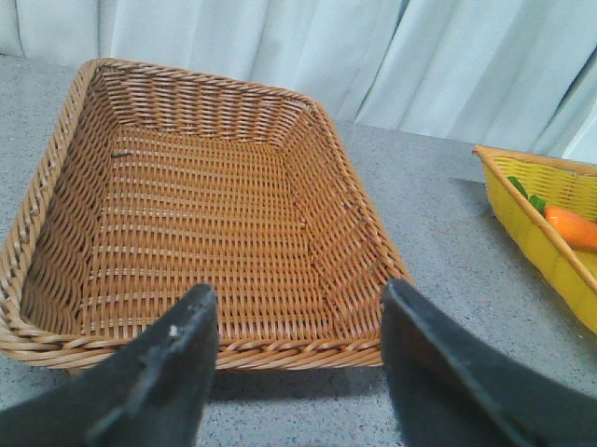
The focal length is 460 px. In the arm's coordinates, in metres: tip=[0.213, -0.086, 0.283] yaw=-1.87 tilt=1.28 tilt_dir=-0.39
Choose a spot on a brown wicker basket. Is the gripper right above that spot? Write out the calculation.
Brown wicker basket: at (56, 234)
Where the gripper would land: below the picture
Error right in the picture ≈ -0.110 m
Error up in the picture ≈ 0.144 m
Picture right, in the arm's axes = (cos(yaw), sin(yaw)) = (cos(-1.87), sin(-1.87)) = (-0.295, -0.956)
Picture up, in the arm's axes = (-sin(yaw), cos(yaw)) = (0.956, -0.295)
Move = error right × picture right + error up × picture up = -0.110 × (-0.295, -0.956) + 0.144 × (0.956, -0.295) = (0.170, 0.063) m
Goal = tip + move = (0.213, -0.086) + (0.170, 0.063) = (0.383, -0.023) m
Length of the move = √(0.170² + 0.063²) = 0.181 m
Lined up (within 0.02 m)? 0.181 ≥ 0.02, so no
